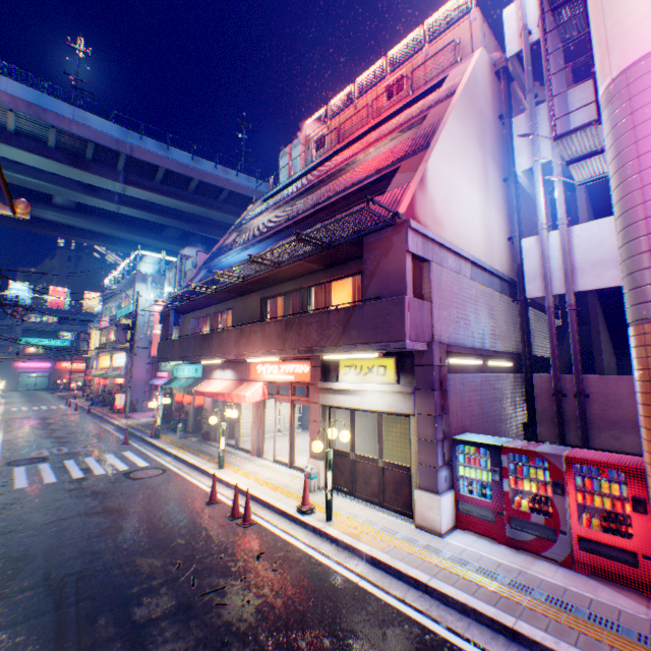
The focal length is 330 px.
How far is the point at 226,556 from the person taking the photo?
6828 millimetres

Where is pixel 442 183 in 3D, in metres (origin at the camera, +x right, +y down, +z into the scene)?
(3.42, -4.13, 9.48)

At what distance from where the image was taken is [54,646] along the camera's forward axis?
181 inches

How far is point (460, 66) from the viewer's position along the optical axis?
13.9m

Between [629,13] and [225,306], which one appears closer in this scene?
[629,13]

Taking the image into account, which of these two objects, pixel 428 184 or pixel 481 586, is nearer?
pixel 481 586

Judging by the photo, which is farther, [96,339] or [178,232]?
[178,232]

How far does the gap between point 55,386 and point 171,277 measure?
56.9 m

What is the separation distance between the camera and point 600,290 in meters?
11.8

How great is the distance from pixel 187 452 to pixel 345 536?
1006 cm

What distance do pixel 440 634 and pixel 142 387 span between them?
3084 cm

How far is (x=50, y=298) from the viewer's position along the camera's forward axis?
66.1 m

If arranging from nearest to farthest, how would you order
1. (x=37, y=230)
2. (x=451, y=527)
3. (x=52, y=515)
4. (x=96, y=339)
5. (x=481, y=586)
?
(x=481, y=586) → (x=451, y=527) → (x=52, y=515) → (x=96, y=339) → (x=37, y=230)

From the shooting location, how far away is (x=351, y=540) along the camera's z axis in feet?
23.3

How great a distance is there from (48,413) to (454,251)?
36.0m

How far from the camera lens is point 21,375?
201ft

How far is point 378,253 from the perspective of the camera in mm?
8391

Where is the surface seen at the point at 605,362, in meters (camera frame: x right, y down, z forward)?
(10.41, 1.38, 12.09)

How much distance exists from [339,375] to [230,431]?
397 inches

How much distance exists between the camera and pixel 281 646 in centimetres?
462

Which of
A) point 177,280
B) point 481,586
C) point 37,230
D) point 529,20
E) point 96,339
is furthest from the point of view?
point 37,230

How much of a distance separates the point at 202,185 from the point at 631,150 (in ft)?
129

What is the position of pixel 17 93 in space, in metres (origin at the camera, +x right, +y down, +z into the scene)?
(-25.32, -19.12, 26.78)
